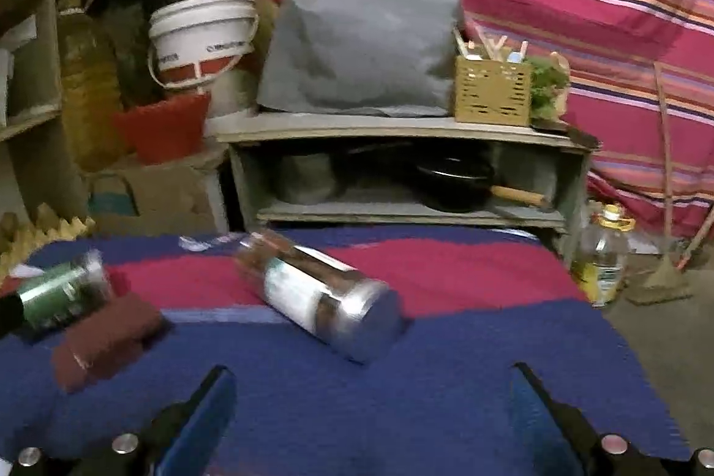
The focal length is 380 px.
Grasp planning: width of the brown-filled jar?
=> about 5.4 centimetres
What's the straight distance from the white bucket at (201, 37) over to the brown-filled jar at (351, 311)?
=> about 85.4 centimetres
